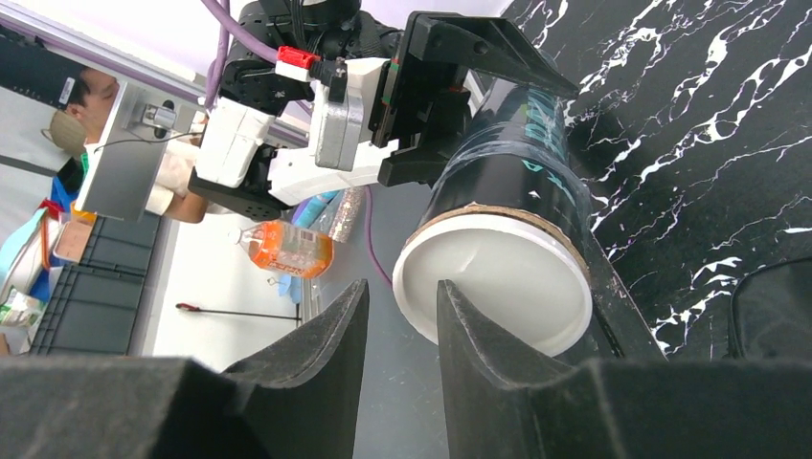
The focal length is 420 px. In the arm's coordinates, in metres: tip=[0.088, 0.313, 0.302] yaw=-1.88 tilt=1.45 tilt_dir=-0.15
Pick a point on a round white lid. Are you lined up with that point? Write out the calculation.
Round white lid: pixel (511, 268)
Spot straight below the gripper: (406, 290)
Gap right in the picture ≈ 0.035 m
Gap up in the picture ≈ 0.001 m
Picture right, in the arm's axes = (cos(yaw), sin(yaw)) = (cos(-1.88), sin(-1.88)) = (-0.304, -0.953)
Picture up, in the arm's axes = (-sin(yaw), cos(yaw)) = (0.953, -0.304)
Move = gap right × picture right + gap up × picture up = 0.035 × (-0.304, -0.953) + 0.001 × (0.953, -0.304) = (-0.010, -0.034) m
New position = tip + move = (0.088, 0.313) + (-0.010, -0.034) = (0.078, 0.279) m
Length of the move = √((-0.010)² + (-0.034)²) = 0.035 m
Lined up (within 0.02 m)? 0.035 ≥ 0.02, so no
